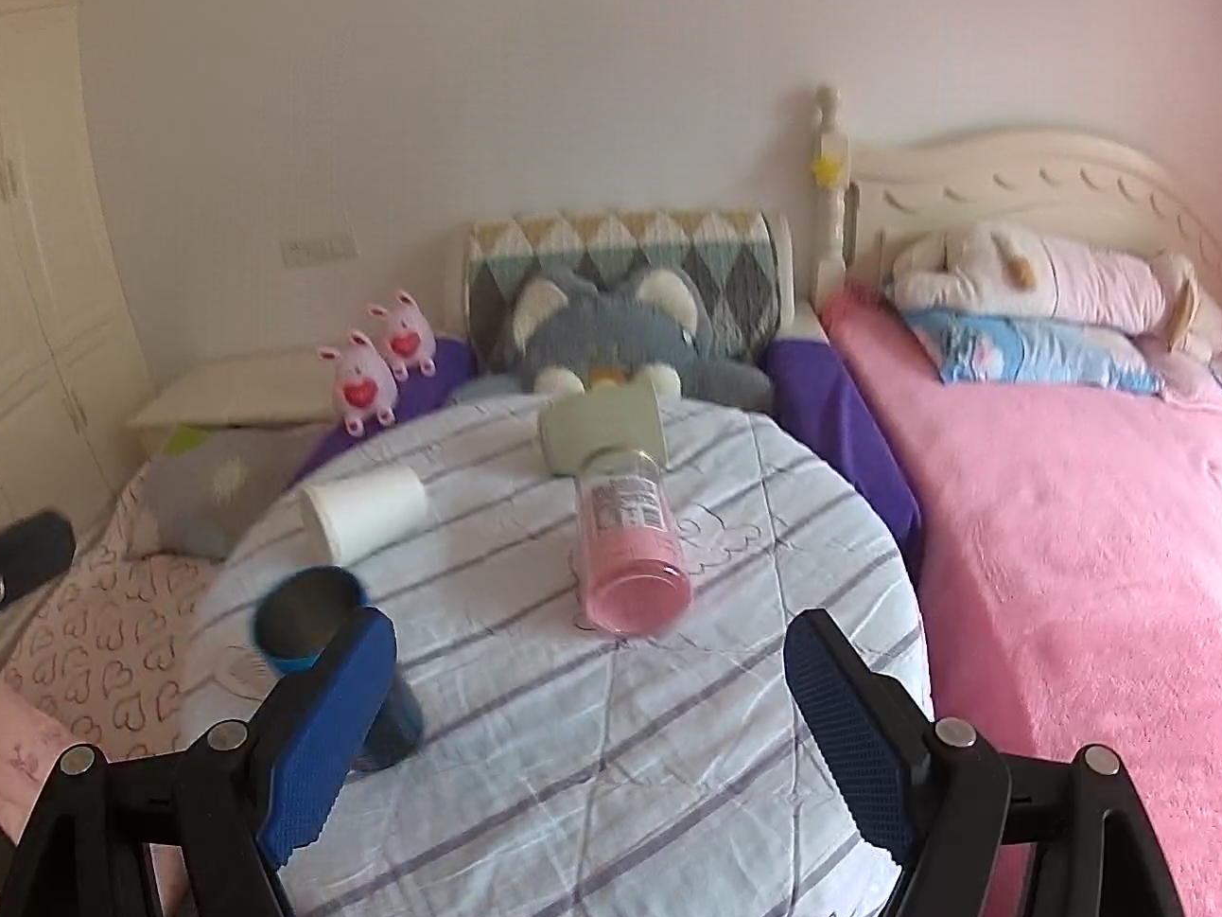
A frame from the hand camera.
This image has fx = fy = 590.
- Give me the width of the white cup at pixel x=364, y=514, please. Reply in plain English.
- The true width of the white cup at pixel x=364, y=514 is 6.0 cm.
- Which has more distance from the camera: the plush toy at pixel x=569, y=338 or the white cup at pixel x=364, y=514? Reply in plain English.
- Looking at the white cup at pixel x=364, y=514 and the plush toy at pixel x=569, y=338, the one further back is the plush toy.
